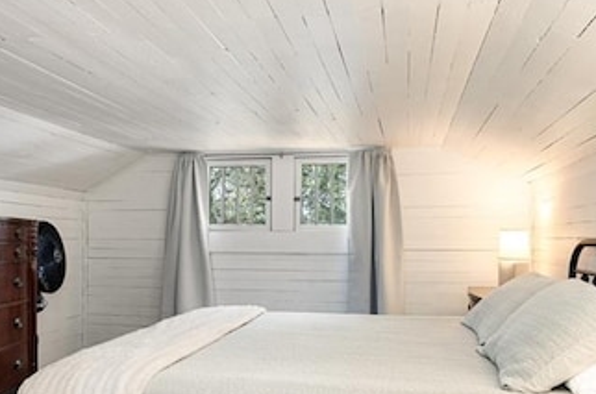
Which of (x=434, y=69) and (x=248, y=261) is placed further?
(x=248, y=261)

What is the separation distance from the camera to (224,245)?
4319 mm

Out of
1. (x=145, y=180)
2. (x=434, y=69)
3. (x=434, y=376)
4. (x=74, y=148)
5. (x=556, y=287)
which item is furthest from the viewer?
(x=145, y=180)

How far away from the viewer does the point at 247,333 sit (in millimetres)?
2217

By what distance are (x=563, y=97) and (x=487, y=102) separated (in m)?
0.49

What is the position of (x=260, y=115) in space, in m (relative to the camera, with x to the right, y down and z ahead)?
(-0.23, -0.49, 3.08)

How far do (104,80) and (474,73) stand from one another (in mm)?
1756

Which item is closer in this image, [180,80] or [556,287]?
[556,287]

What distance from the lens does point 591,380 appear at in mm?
1270

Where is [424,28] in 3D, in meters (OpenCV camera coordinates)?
(0.46, -0.60, 1.80)

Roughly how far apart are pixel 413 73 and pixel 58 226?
11.0 ft

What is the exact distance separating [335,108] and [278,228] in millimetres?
1608

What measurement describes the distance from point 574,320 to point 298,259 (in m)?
2.89

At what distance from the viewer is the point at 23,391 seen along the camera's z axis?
1.53m

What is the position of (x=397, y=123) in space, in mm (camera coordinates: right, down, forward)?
(665, -469, 3232)

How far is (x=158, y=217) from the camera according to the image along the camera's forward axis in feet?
14.6

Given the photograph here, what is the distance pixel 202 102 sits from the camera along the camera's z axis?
2824 millimetres

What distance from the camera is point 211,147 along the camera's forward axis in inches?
161

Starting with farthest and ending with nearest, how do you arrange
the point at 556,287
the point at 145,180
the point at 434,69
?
1. the point at 145,180
2. the point at 434,69
3. the point at 556,287

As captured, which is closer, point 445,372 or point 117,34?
point 445,372

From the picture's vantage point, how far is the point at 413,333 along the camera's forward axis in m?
2.24

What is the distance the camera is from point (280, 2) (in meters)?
1.66

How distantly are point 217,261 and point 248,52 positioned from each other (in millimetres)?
2583
